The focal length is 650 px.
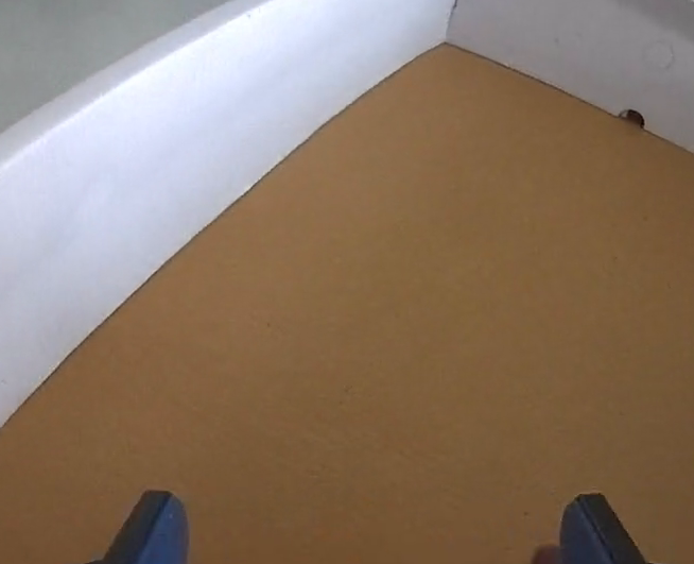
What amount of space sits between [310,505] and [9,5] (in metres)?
2.02

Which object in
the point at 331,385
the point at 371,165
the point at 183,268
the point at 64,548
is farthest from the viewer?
the point at 371,165

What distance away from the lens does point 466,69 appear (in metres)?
0.41

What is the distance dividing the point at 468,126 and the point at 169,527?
308 mm

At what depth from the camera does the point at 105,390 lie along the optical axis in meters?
0.22

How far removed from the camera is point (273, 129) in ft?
0.97

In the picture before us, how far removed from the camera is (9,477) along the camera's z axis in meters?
0.19

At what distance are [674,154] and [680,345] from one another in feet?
0.55

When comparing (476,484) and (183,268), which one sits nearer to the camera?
(476,484)

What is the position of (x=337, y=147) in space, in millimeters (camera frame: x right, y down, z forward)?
(-5, -69, 333)

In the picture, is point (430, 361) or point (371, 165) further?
point (371, 165)

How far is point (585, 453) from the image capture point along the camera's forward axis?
8.89 inches

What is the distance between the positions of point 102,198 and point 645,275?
24.5 cm

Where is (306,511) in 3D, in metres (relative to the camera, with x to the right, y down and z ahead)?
(-0.013, 0.073, 0.201)

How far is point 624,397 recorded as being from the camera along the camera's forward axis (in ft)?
0.80

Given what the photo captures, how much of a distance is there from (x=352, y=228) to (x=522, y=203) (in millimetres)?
92

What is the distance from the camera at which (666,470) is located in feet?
0.73

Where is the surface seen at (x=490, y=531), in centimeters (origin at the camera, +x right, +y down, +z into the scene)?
(4.7, 8.2, 20.2)

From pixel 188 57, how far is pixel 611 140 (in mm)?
274

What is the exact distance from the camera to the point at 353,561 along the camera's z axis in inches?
7.51

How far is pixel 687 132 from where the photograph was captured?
0.38 metres

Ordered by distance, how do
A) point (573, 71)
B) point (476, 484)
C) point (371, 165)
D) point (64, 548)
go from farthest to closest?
point (573, 71) > point (371, 165) > point (476, 484) > point (64, 548)

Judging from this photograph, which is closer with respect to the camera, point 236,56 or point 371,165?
point 236,56
